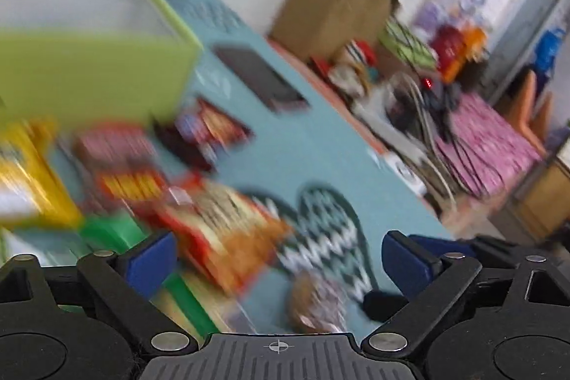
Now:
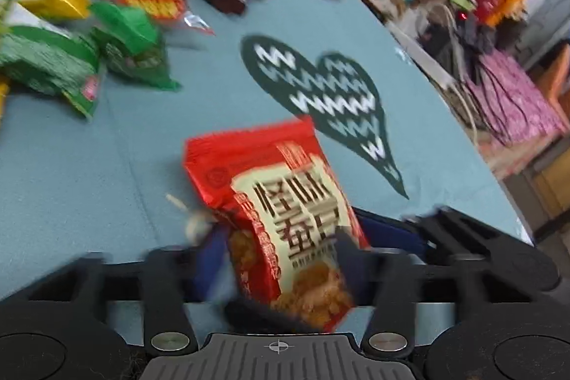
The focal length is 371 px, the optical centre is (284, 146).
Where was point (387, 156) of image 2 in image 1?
[372, 286]
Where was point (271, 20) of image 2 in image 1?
[246, 163]
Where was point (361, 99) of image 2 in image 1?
[343, 232]
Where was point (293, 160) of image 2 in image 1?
hidden
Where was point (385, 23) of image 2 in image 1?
[353, 106]
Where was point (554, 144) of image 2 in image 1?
[531, 172]
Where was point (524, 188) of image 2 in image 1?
[508, 220]
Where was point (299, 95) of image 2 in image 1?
[286, 251]
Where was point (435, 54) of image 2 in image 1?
[405, 128]
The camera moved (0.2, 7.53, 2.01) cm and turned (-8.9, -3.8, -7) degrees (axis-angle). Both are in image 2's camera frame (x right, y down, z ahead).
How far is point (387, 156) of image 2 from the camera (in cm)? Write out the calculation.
In image 1: (372, 286)
Lens distortion: too large to triangulate
Depth ≈ 28.8 cm
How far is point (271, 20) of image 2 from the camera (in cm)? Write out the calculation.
In image 1: (246, 163)
Lens distortion: too large to triangulate
Depth ≈ 32.6 cm
